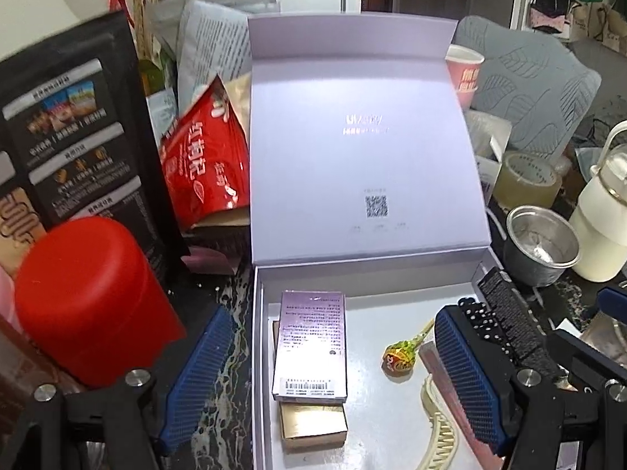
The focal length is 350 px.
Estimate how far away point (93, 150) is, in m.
0.22
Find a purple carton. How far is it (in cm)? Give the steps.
Pixel: (312, 350)
Edges: (276, 347), (346, 348)
Size in pixels = sqrt((346 - 276)^2 + (348 - 347)^2) = 70 px
True size: about 4.9 cm
Depth = focal length * true size / size in pixels = 350 * 4.9 / 70 = 24.5 cm
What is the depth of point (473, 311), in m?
0.25
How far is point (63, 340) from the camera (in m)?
0.14
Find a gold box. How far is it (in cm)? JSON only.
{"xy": [313, 424], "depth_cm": 20.1}
